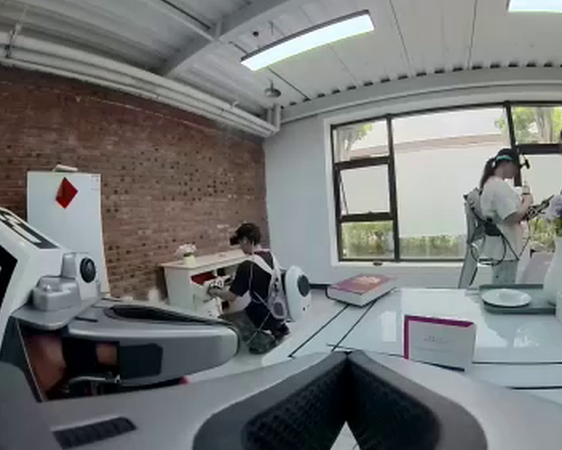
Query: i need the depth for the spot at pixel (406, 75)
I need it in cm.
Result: Around 257.1 centimeters.
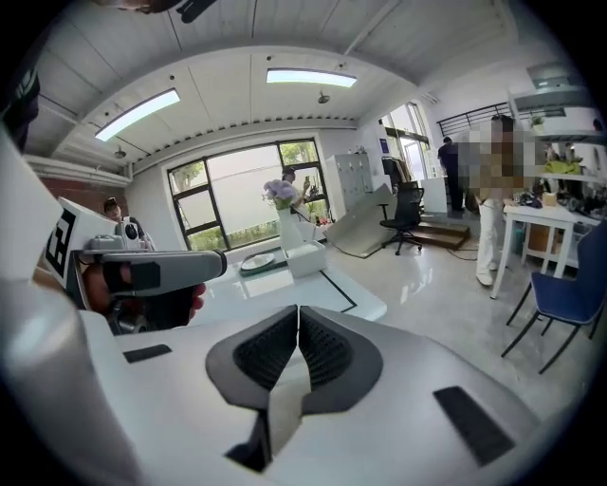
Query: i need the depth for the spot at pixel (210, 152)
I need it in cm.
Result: Around 250.0 centimeters.
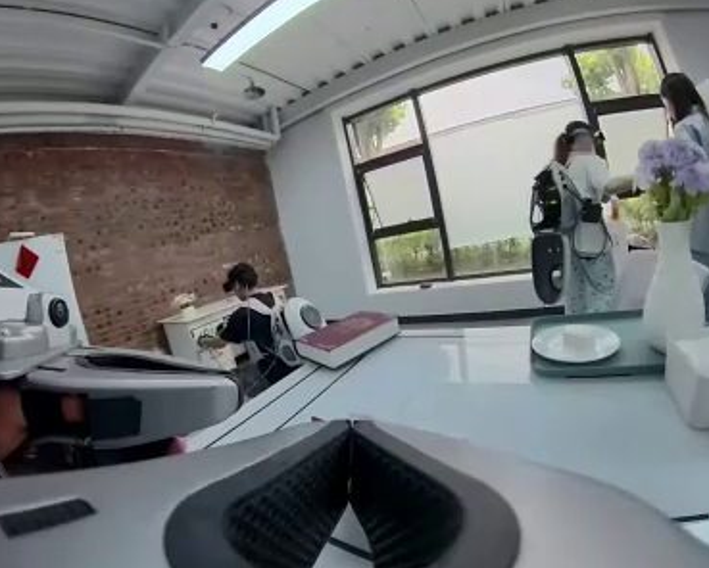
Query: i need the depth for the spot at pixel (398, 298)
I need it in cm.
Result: Around 335.7 centimeters.
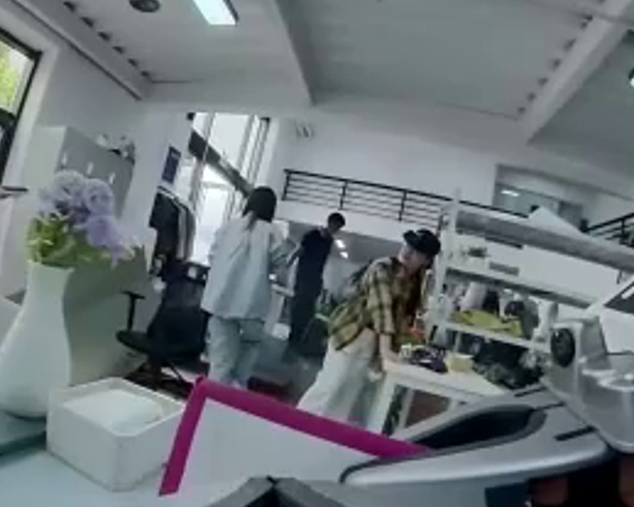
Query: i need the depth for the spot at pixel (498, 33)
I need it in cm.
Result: Around 222.0 centimeters.
